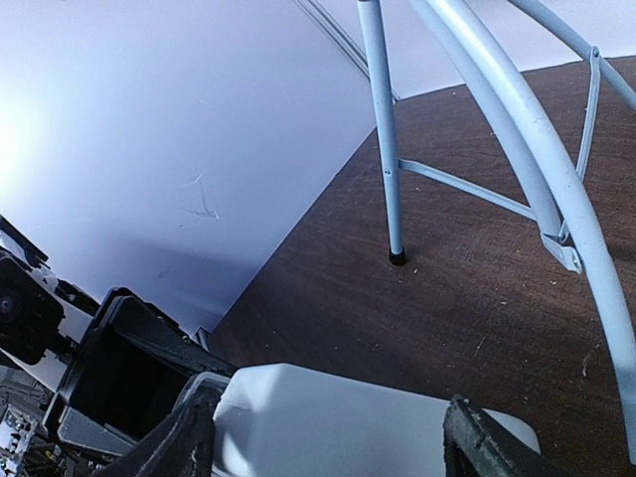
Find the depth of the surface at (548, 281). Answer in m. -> 0.240 m.
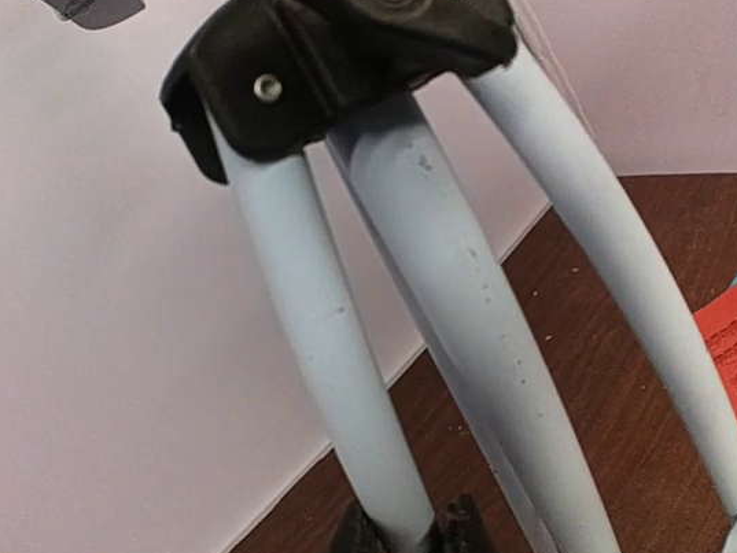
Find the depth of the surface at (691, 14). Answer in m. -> 0.418 m.
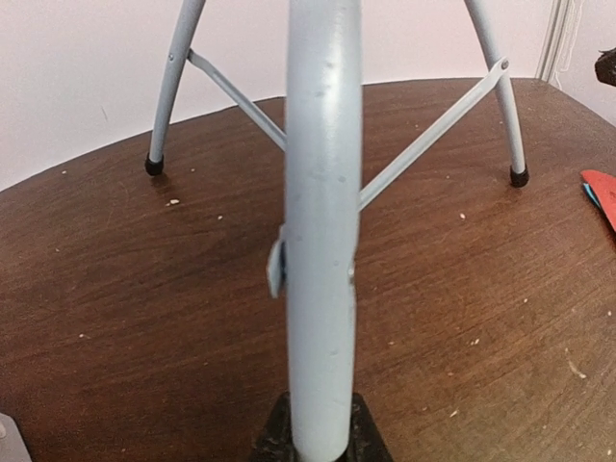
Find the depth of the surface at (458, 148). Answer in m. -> 0.322 m.
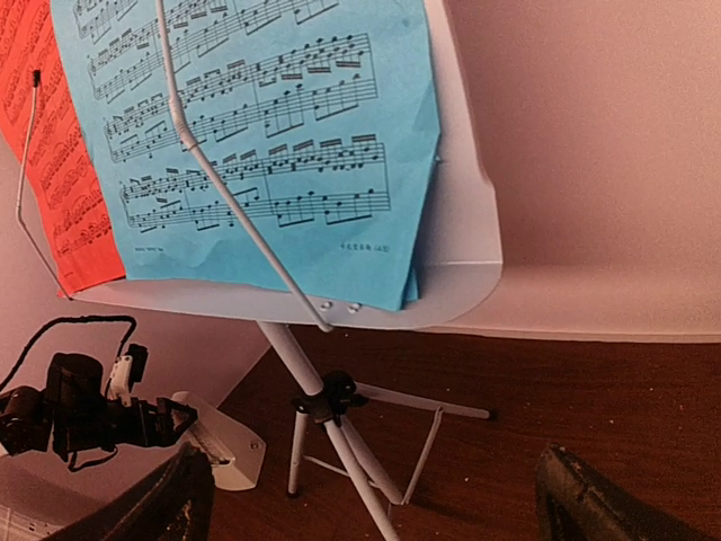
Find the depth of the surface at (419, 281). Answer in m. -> 0.147 m.
